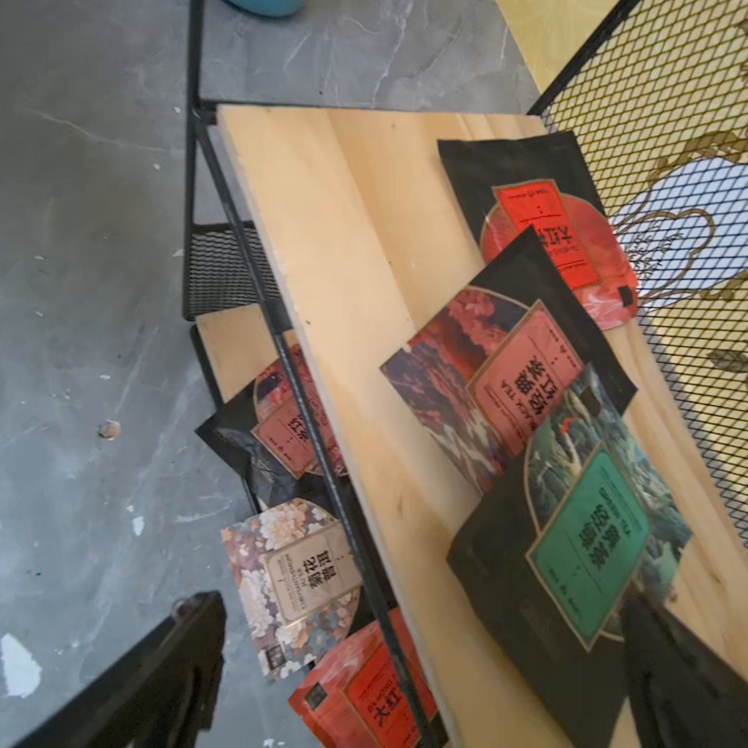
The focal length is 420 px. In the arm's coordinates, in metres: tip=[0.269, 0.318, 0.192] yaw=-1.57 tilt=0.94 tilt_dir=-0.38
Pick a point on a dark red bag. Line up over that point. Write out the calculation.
Dark red bag: at (489, 389)
Going straight down, the gripper lands at: (375, 605)
Error right in the image ≈ 0.031 m
Error up in the image ≈ 0.059 m
Image right, in the arm's axes = (cos(yaw), sin(yaw)) = (cos(-1.57), sin(-1.57)) = (0.001, -1.000)
Image up, in the arm's axes = (-sin(yaw), cos(yaw)) = (1.000, 0.001)
Move = error right × image right + error up × image up = 0.031 × (0.001, -1.000) + 0.059 × (1.000, 0.001) = (0.059, -0.031) m
New position = tip + move = (0.269, 0.318) + (0.059, -0.031) = (0.328, 0.287) m
Distance to move = √(0.059² + (-0.031)²) = 0.067 m
Lined up before moving (within 0.02 m)? 0.067 ≥ 0.02, so no
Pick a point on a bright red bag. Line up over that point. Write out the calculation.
Bright red bag: at (553, 245)
Going straight down, the gripper lands at: (375, 605)
Error right in the image ≈ 0.066 m
Error up in the image ≈ 0.124 m
Image right, in the arm's axes = (cos(yaw), sin(yaw)) = (cos(-1.57), sin(-1.57)) = (0.001, -1.000)
Image up, in the arm's axes = (-sin(yaw), cos(yaw)) = (1.000, 0.001)
Move = error right × image right + error up × image up = 0.066 × (0.001, -1.000) + 0.124 × (1.000, 0.001) = (0.124, -0.066) m
New position = tip + move = (0.269, 0.318) + (0.124, -0.066) = (0.393, 0.252) m
Distance to move = √(0.124² + (-0.066)²) = 0.140 m
Lined up before moving (within 0.02 m)? 0.140 ≥ 0.02, so no
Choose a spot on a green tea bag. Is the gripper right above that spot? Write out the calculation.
Green tea bag: at (587, 557)
Going straight down, the gripper lands at: (375, 605)
Error right in the image ≈ 0.067 m
Error up in the image ≈ 0.012 m
Image right, in the arm's axes = (cos(yaw), sin(yaw)) = (cos(-1.57), sin(-1.57)) = (0.001, -1.000)
Image up, in the arm's axes = (-sin(yaw), cos(yaw)) = (1.000, 0.001)
Move = error right × image right + error up × image up = 0.067 × (0.001, -1.000) + 0.012 × (1.000, 0.001) = (0.012, -0.067) m
New position = tip + move = (0.269, 0.318) + (0.012, -0.067) = (0.281, 0.251) m
Distance to move = √(0.012² + (-0.067)²) = 0.068 m
Lined up (within 0.02 m)? 0.068 ≥ 0.02, so no
